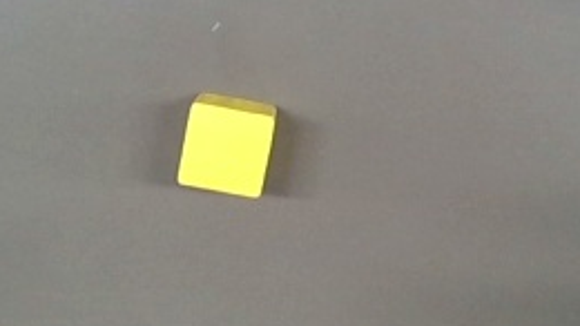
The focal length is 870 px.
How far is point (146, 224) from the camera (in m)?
0.559
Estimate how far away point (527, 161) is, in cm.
55.0
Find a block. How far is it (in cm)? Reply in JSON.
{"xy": [226, 130], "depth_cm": 50.0}
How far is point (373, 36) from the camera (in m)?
0.545
